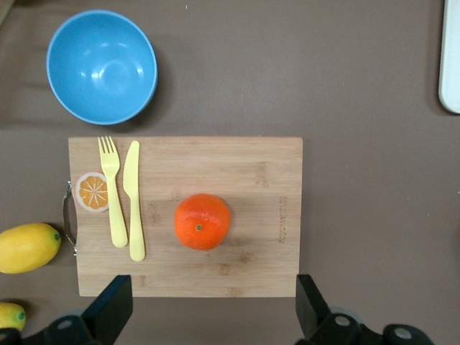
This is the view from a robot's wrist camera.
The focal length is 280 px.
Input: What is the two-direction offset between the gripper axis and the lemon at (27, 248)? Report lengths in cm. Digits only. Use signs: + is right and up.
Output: (-26.0, -5.1)
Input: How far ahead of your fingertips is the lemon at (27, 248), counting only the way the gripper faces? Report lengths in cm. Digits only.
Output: 19.5
